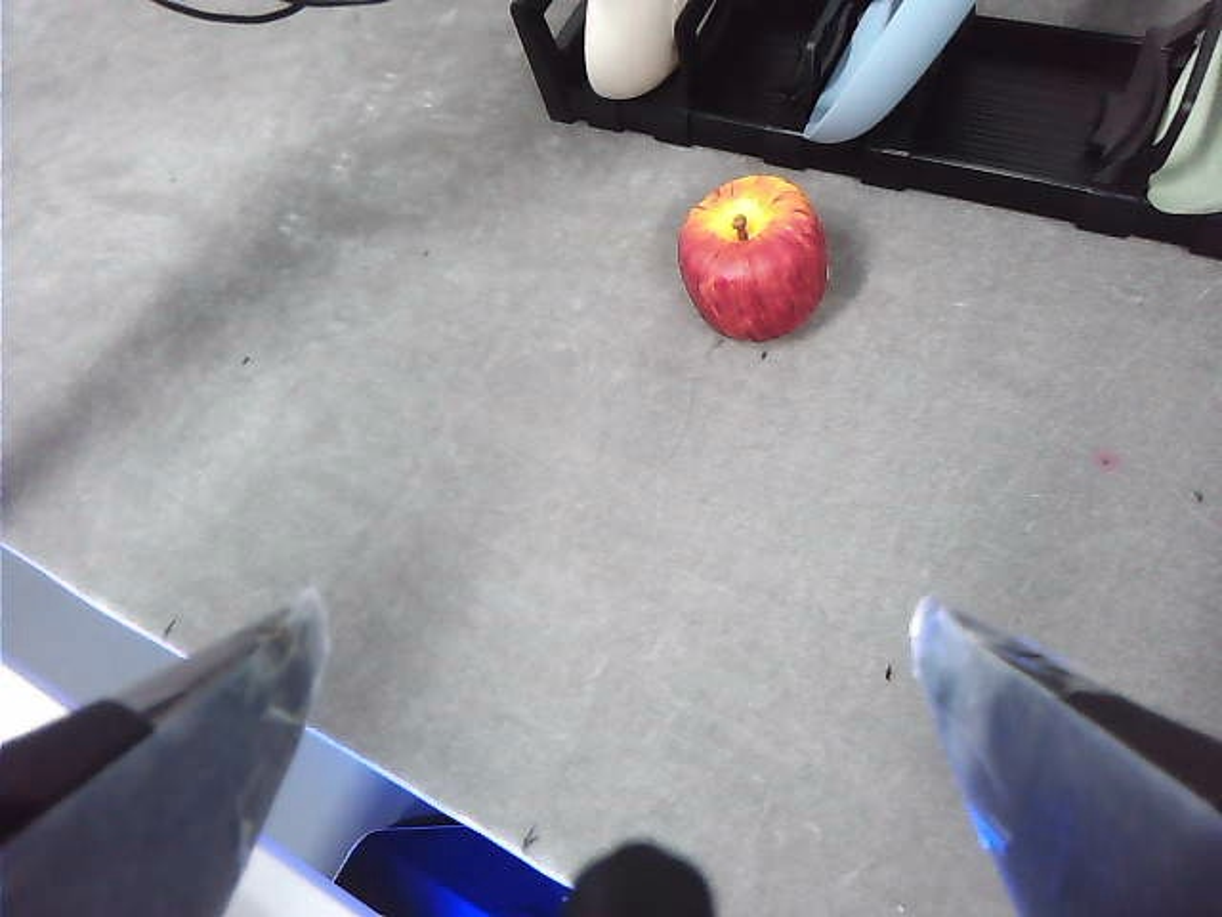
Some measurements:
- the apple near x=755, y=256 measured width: 7 cm.
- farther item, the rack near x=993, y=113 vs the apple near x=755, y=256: The rack.
